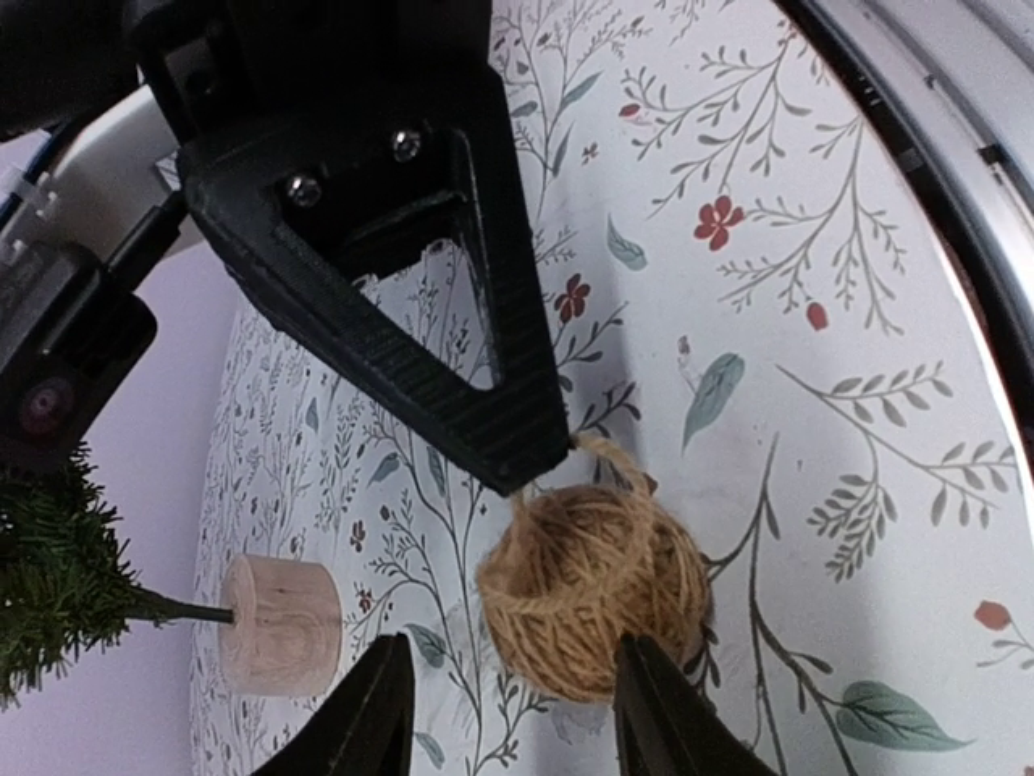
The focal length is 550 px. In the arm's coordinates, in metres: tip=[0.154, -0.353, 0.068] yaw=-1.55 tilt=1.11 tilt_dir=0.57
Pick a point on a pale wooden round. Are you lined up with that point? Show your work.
Pale wooden round: at (281, 642)
Where the gripper would land, going straight down: (591, 651)
Gap right in the picture: about -0.199 m
Gap up in the picture: about -0.013 m
Picture right, in the arm's axes = (cos(yaw), sin(yaw)) = (cos(-1.55), sin(-1.55)) = (0.021, -1.000)
Picture up, in the arm's axes = (-sin(yaw), cos(yaw)) = (1.000, 0.021)
Move = gap right * picture right + gap up * picture up = -0.199 * (0.021, -1.000) + (-0.013) * (1.000, 0.021) = (-0.017, 0.199) m
New position = tip + move = (0.154, -0.353) + (-0.017, 0.199) = (0.137, -0.154) m
Distance to move = sqrt((-0.017)^2 + 0.199^2) = 0.200 m
Lined up (within 0.02 m)? 0.200 >= 0.02, so no
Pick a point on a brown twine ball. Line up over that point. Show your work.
Brown twine ball: at (590, 566)
Where the gripper would land, going straight down: (591, 651)
Gap right in the picture: about 0.000 m
Gap up in the picture: about 0.019 m
Picture right, in the arm's axes = (cos(yaw), sin(yaw)) = (cos(-1.55), sin(-1.55)) = (0.021, -1.000)
Picture up, in the arm's axes = (-sin(yaw), cos(yaw)) = (1.000, 0.021)
Move = gap right * picture right + gap up * picture up = 0.000 * (0.021, -1.000) + 0.019 * (1.000, 0.021) = (0.019, 0.000) m
New position = tip + move = (0.154, -0.353) + (0.019, 0.000) = (0.173, -0.353) m
Distance to move = sqrt(0.019^2 + 0.000^2) = 0.019 m
Lined up already (within 0.02 m)? 0.019 < 0.02, so yes
